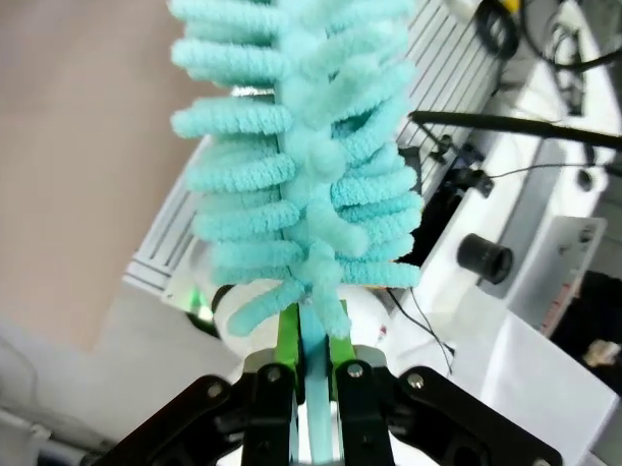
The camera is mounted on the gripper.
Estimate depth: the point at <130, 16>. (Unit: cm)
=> approximately 37 cm
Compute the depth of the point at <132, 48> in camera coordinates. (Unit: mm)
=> approximately 382 mm
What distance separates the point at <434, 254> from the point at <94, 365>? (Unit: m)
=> approximately 1.50 m
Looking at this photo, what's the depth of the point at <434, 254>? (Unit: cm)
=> approximately 74 cm
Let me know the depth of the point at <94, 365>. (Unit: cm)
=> approximately 139 cm
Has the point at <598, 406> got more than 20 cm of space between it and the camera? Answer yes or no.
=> yes
